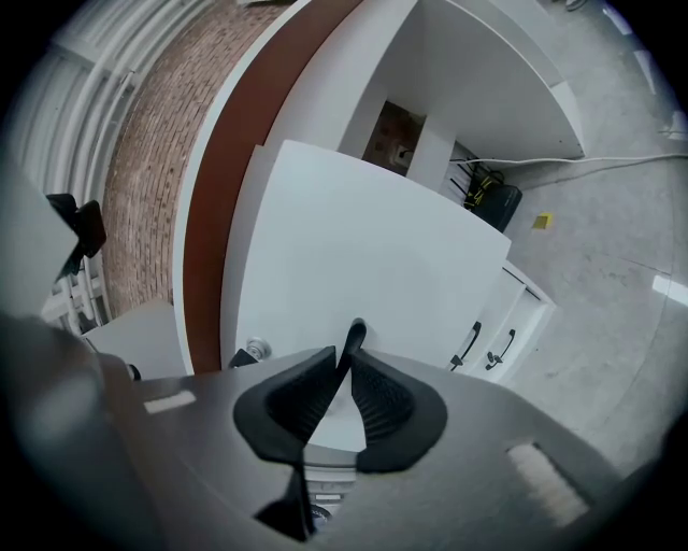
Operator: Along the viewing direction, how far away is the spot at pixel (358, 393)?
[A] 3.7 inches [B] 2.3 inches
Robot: [A]
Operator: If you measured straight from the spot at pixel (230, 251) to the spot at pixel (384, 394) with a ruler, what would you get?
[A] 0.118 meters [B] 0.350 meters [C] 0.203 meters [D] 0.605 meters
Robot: [C]
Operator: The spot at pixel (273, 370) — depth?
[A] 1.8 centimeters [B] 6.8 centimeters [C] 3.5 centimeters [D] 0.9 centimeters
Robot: [B]
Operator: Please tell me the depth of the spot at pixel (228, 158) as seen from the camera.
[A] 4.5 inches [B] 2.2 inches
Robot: [A]
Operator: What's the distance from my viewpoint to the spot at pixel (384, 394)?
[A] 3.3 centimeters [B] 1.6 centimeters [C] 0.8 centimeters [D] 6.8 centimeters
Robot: [D]
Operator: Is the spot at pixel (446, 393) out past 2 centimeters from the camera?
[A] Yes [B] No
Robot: [A]
